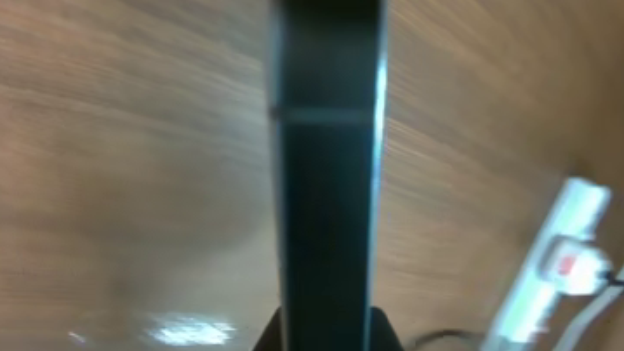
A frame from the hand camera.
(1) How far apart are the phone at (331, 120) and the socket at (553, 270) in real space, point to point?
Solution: roughly 55.0 cm
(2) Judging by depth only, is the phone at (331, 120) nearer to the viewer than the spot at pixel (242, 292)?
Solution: Yes.
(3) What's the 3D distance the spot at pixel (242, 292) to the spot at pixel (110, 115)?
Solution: Just about 13.4 cm.
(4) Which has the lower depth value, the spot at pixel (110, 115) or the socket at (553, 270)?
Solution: The spot at pixel (110, 115) is closer to the camera.
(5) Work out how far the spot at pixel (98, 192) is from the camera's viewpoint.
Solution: Roughly 24.9 cm from the viewpoint.
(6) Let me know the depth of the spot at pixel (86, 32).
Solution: I'd say 21.9 cm.
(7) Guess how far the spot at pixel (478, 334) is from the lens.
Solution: I'd say 54.3 cm.
